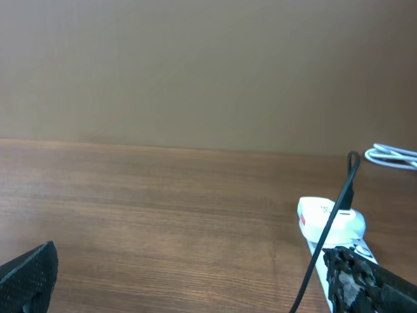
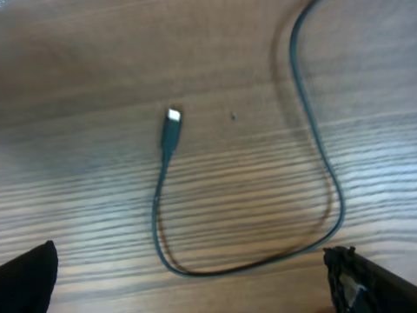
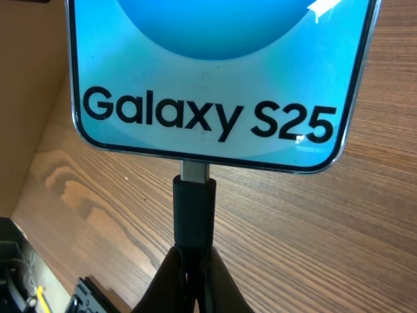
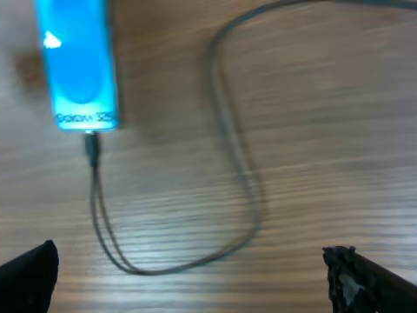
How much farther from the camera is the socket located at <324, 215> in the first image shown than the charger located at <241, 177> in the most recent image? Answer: 80 millimeters
